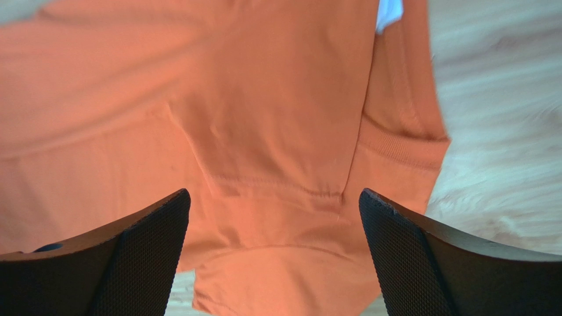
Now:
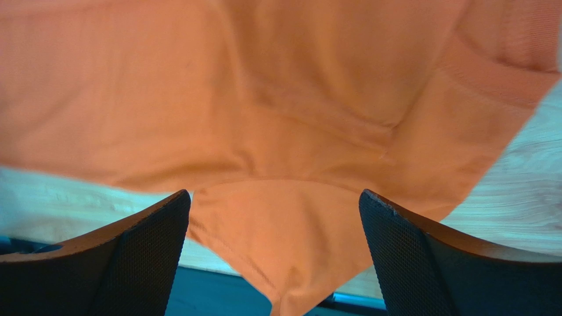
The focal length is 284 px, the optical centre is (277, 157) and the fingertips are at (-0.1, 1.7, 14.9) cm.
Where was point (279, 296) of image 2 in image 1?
out of view
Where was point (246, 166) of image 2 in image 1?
[231, 242]
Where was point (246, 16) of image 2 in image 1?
[204, 131]
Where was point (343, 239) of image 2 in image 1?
[327, 294]
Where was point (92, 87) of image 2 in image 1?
[102, 193]
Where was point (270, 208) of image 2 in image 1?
[261, 274]
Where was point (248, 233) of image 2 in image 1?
[247, 297]
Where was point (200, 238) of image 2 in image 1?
[208, 308]
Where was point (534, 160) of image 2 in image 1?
[460, 204]
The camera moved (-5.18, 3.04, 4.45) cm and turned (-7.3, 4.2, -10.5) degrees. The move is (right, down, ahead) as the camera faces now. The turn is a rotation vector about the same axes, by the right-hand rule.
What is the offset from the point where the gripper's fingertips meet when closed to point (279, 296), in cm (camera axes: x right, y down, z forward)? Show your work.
Match in image 1: out of view, so can't triangulate
Depth by eye ~ 30.6 cm
Right of the camera = (x - centre x) * depth / focal length = (279 - 277) * 30.6 / 284 = 0.2 cm
Down from the camera = (y - centre y) * depth / focal length = (296 - 157) * 30.6 / 284 = 15.0 cm
Offset = (right, down, depth) - fingertips = (0.2, 15.0, 30.6) - (-0.1, 1.7, 14.9) = (0.3, 13.3, 15.7) cm
Would the fingertips close on that exact spot? no
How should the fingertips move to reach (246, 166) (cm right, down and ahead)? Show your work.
Match in image 1: (231, 242)
Lens distortion: small
Without the rotation = (231, 242) rotated by (7.3, -4.2, 10.5) degrees = (200, 194)
Shift in x = 200 - 246 = -46 px
Pixels from centre = 200 - 277 = -77 px
Depth = (focal length * move right - pixels from centre * move ahead) / shift = (284 * (-5.18) - (-77) * 4.45) / (-46) = (-1471.12 - (-342.65)) / (-46) = -1128.47 / (-46) = 24.5 cm
Right of the camera = (x - centre x) * depth / focal length = (246 - 277) * 24.5 / 284 = -2.7 cm
Down from the camera = (y - centre y) * depth / focal length = (166 - 157) * 24.5 / 284 = 0.8 cm
Offset = (right, down, depth) - fingertips = (-2.7, 0.8, 24.5) - (-0.1, 1.7, 14.9) = (-2.6, -0.9, 9.6) cm
Would the fingertips close on that exact spot? no
